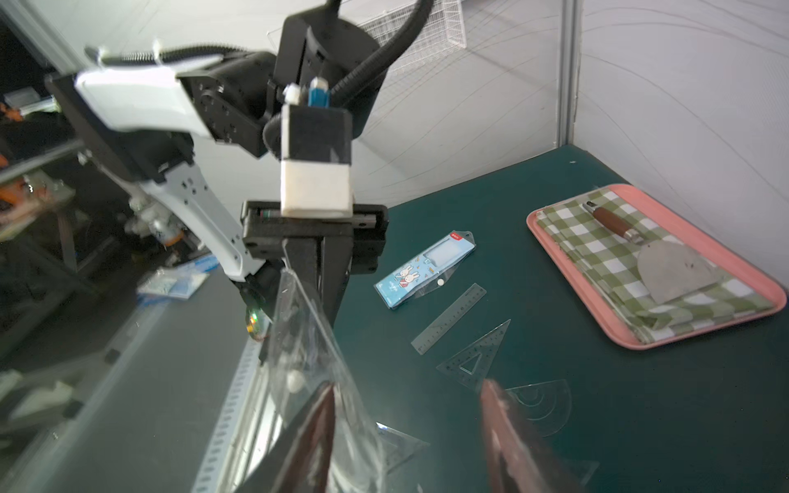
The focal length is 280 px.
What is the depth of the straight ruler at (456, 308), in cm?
50.7
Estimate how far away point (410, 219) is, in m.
0.749
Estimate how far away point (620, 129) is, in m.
0.594
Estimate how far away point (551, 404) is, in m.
0.364
